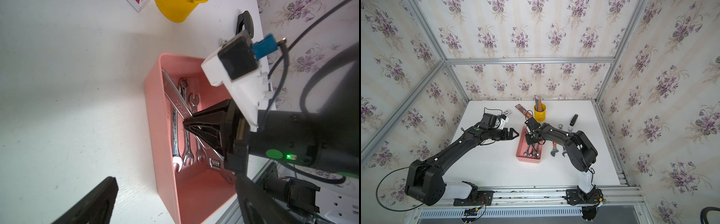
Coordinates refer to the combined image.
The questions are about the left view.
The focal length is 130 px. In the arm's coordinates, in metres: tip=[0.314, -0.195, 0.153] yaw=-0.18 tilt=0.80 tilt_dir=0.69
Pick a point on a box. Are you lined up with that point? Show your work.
Box: pixel (153, 124)
Going straight down, the gripper lands at: (131, 150)
Offset right in the picture ≈ 0.027 m
Offset up in the picture ≈ 0.042 m
Picture right, in the arm's axes = (cos(yaw), sin(yaw)) = (cos(-0.18), sin(-0.18)) = (0.984, -0.179)
Picture up, in the arm's axes = (-sin(yaw), cos(yaw)) = (0.179, 0.984)
Move = offset right × picture right + offset up × picture up = 0.027 × (0.984, -0.179) + 0.042 × (0.179, 0.984) = (0.034, 0.036) m
Goal = tip + move = (0.314, -0.195) + (0.034, 0.036) = (0.348, -0.159) m
Length of the move = √(0.034² + 0.036²) = 0.050 m
Lined up (within 0.02 m)? 0.050 ≥ 0.02, so no
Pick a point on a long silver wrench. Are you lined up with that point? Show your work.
Long silver wrench: pixel (177, 101)
Going straight down, the gripper lands at: (131, 150)
Offset right in the picture ≈ 0.060 m
Offset up in the picture ≈ 0.077 m
Picture right, in the arm's axes = (cos(yaw), sin(yaw)) = (cos(-0.18), sin(-0.18)) = (0.984, -0.179)
Picture up, in the arm's axes = (-sin(yaw), cos(yaw)) = (0.179, 0.984)
Move = offset right × picture right + offset up × picture up = 0.060 × (0.984, -0.179) + 0.077 × (0.179, 0.984) = (0.073, 0.065) m
Goal = tip + move = (0.314, -0.195) + (0.073, 0.065) = (0.387, -0.130) m
Length of the move = √(0.073² + 0.065²) = 0.098 m
Lined up (within 0.02 m)? 0.098 ≥ 0.02, so no
